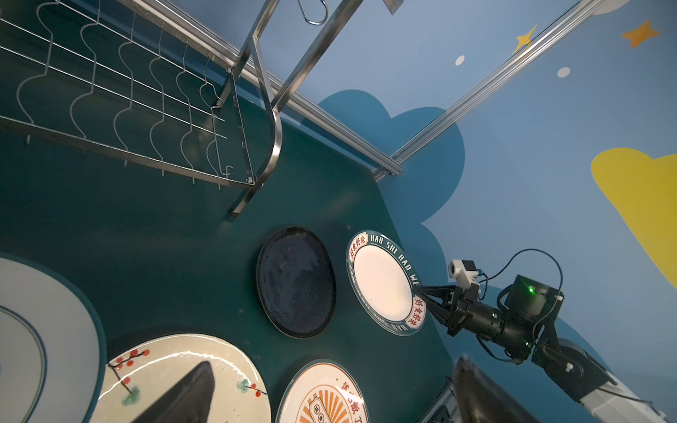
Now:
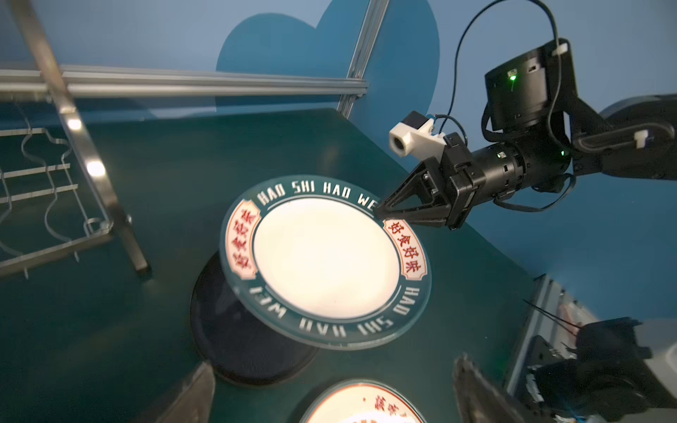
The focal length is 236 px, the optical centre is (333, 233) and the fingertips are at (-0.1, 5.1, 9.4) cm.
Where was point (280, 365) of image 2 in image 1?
[297, 327]
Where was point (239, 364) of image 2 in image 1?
[275, 311]
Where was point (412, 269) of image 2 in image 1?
[411, 322]
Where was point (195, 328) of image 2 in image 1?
[259, 274]
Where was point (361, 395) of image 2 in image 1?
[337, 376]
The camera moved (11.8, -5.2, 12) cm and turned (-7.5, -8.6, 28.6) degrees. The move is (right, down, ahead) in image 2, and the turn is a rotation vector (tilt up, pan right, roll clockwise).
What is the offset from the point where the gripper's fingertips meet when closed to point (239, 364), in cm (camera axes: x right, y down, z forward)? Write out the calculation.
Match in image 1: (275, 311)
Lens distortion: small
With the camera's turn undone = (275, 311) rotated by (7.5, 8.6, -28.6) degrees = (346, 287)
Parallax in x = 346 - 239 = 107 px
Pixels from centre = 346 - 333 = 13 px
Depth = (focal length * move right - pixels from centre * move ahead) / parallax = (236 * 11.8 - 13 * 12) / 107 = (2784.8 - 156) / 107 = 2628.8 / 107 = 24.6 cm
Right of the camera: about -9.8 cm
Down from the camera: about 12.7 cm
From the fingertips = (right, down, depth) - fingertips = (-9.8, 12.7, 24.6) - (-0.1, 5.1, 9.4) = (-9.7, 7.6, 15.2) cm
Would the fingertips close on that exact spot? no
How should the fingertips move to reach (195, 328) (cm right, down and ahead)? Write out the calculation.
Match in image 1: (259, 274)
Lens distortion: small
With the camera's turn undone = (259, 274) rotated by (7.5, 8.6, -28.6) degrees = (316, 264)
Parallax in x = 316 - 195 = 121 px
Pixels from centre = 316 - 333 = -17 px
Depth = (focal length * move right - pixels from centre * move ahead) / parallax = (236 * 11.8 - (-17) * 12) / 121 = (2784.8 - (-204)) / 121 = 2988.8 / 121 = 24.7 cm
Right of the camera: about -14.4 cm
Down from the camera: about 9.2 cm
From the fingertips = (right, down, depth) - fingertips = (-14.4, 9.2, 24.7) - (-0.1, 5.1, 9.4) = (-14.3, 4.1, 15.3) cm
Would the fingertips close on that exact spot? no
